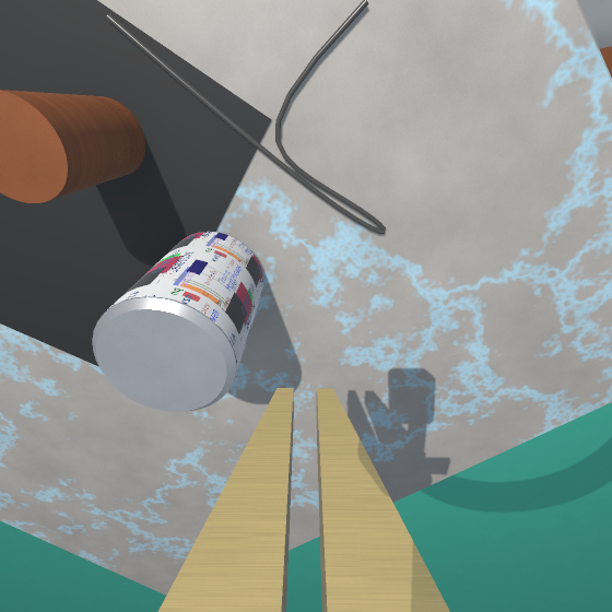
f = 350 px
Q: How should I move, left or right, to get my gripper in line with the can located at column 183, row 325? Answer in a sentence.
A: Relative to my fingers, the can located at column 183, row 325 is on my left.
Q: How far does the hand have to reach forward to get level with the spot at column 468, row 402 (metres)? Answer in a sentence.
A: Moving straight along its axis, the tool tip reaches the level of the spot at column 468, row 402 after 0.147 m.
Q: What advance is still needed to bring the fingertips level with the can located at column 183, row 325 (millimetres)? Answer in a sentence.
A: Projected onto the approach axis, the distance from the fingertips to the can located at column 183, row 325 comes to 39 mm.
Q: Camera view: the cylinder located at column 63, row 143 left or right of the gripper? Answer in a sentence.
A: To bring the tool in line with the cylinder located at column 63, row 143, nudge it left.
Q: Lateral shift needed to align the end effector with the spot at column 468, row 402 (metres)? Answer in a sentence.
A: The side-to-side move that centers the gripper on the spot at column 468, row 402 is 0.155 m right.
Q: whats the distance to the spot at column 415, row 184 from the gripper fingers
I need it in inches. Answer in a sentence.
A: The separation between the fingertips and the spot at column 415, row 184 measures 6.8 in.
